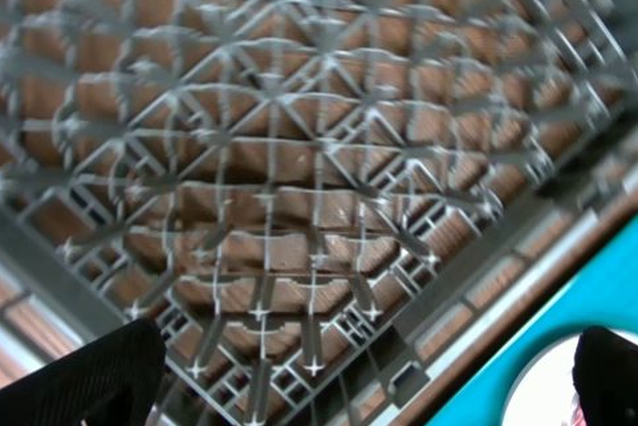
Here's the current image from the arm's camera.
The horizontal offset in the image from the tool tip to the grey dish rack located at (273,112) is 7.6 centimetres to the left.
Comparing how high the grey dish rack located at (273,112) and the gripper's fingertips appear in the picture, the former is higher.
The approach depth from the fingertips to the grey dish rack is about 25.9 centimetres.
